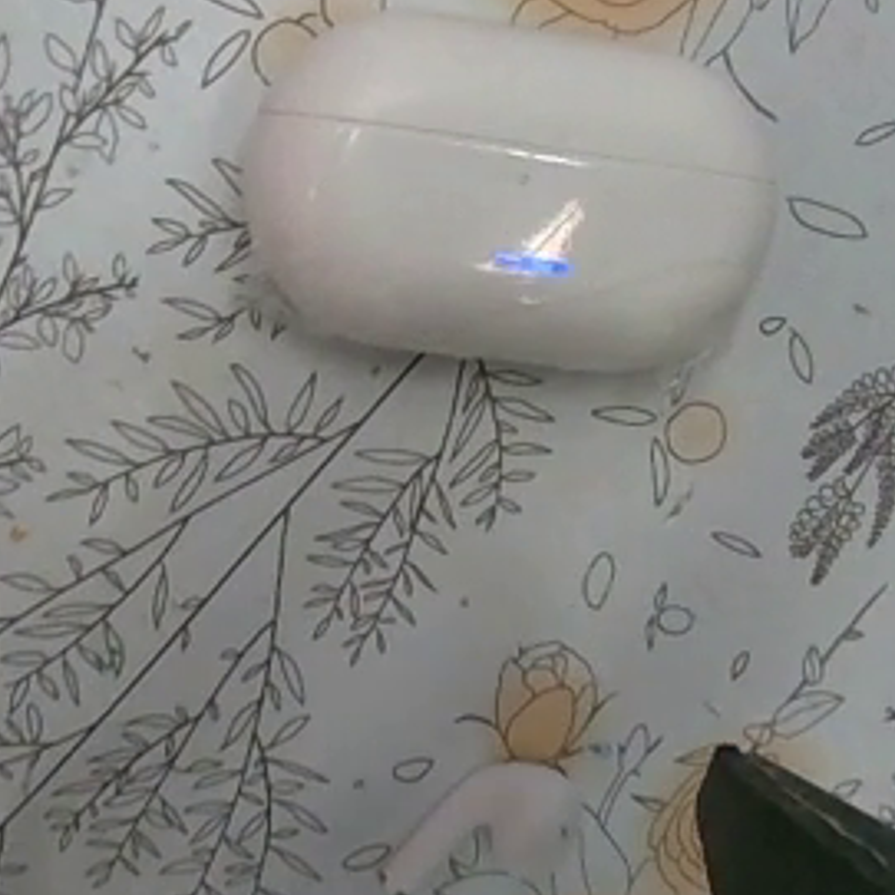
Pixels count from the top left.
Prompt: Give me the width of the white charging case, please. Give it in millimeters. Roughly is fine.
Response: 38

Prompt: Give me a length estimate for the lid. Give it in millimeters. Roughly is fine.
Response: 58

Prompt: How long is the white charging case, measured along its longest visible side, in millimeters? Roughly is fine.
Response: 67

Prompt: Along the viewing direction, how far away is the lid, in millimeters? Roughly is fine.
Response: 150

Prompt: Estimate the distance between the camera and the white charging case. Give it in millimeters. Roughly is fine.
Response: 152

